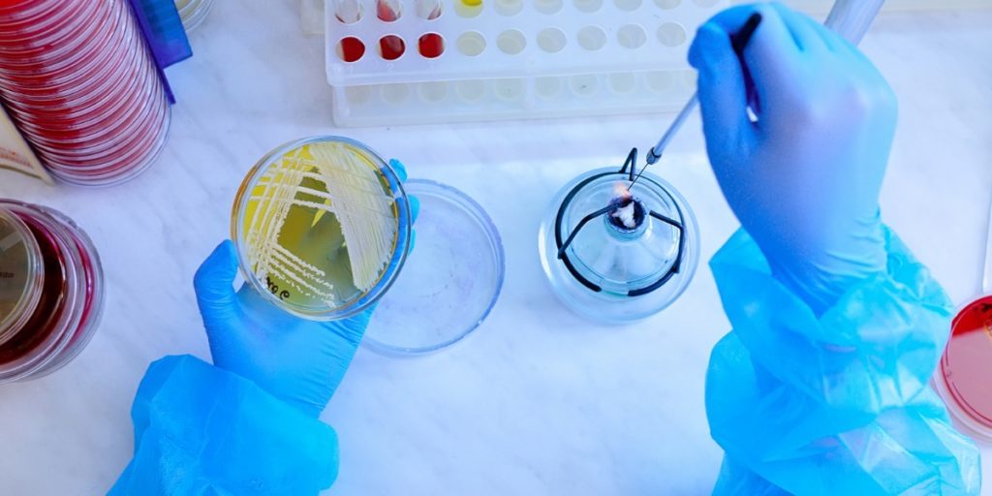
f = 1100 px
From where the camera stands, is the metal rod @ x=694, y=101 or the empty petri dish lid @ x=441, y=275 closer? the metal rod
When you look at this photo, can you tell me which of the two, the surface at x=841, y=356 or the black wire frame stand, is positioned farther away from the camera that took it? the black wire frame stand
How far does the camera sit from the surface at x=344, y=108? Answer in cm. ~61.8 centimetres
What distance is the surface at x=487, y=15 from the camera at? Answer in cm. ~61.2 centimetres
